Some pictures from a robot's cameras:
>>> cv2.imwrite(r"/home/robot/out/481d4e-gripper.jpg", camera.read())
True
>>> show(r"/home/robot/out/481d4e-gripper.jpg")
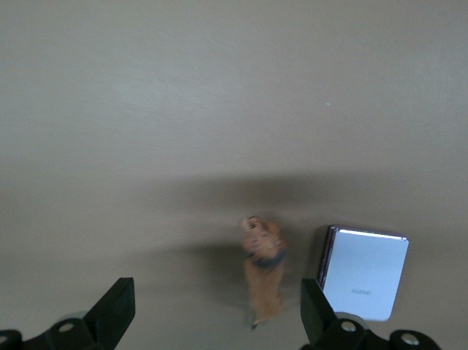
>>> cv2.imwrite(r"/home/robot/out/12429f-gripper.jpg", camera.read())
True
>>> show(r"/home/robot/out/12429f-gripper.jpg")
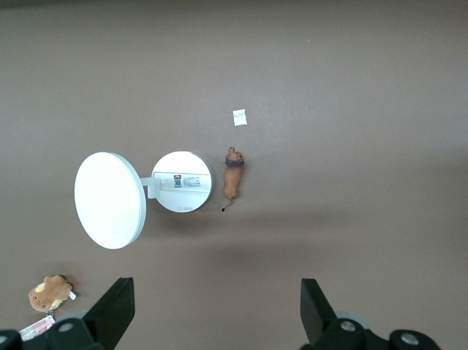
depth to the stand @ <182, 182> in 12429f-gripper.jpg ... 21.5 inches
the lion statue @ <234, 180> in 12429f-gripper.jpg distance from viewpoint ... 20.2 inches
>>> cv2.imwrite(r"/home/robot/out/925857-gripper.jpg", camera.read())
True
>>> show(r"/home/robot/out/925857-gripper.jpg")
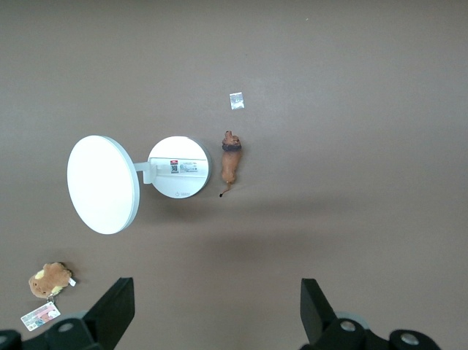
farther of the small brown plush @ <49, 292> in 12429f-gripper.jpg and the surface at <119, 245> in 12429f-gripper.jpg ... The small brown plush @ <49, 292> in 12429f-gripper.jpg
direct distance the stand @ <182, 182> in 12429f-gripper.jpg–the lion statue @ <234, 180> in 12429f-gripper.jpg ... 4.2 inches
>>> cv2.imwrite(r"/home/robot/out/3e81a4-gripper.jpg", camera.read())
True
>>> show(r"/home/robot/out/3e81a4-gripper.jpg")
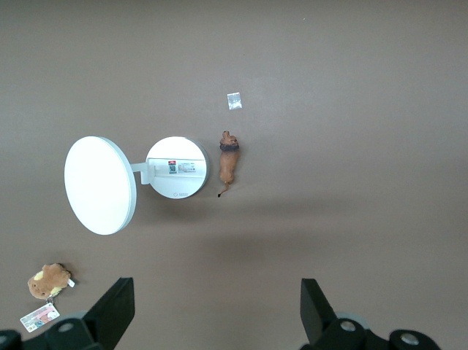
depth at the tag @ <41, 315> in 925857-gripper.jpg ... 24.4 inches
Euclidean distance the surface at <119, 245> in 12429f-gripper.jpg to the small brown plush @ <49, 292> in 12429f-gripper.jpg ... 14.9 inches
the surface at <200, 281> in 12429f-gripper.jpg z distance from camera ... 22.9 inches
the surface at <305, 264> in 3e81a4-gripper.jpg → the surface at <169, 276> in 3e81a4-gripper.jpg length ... 11.1 inches
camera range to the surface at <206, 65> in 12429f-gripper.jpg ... 21.6 inches
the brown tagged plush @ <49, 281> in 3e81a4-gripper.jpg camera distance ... 22.7 inches
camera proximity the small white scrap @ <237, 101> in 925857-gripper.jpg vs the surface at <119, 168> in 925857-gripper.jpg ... The surface at <119, 168> in 925857-gripper.jpg
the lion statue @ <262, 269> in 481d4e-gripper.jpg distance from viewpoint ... 8.4 inches
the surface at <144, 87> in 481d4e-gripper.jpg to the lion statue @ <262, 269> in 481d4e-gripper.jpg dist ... 7.2 inches
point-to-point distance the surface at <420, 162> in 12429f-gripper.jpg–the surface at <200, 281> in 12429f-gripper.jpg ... 19.3 inches
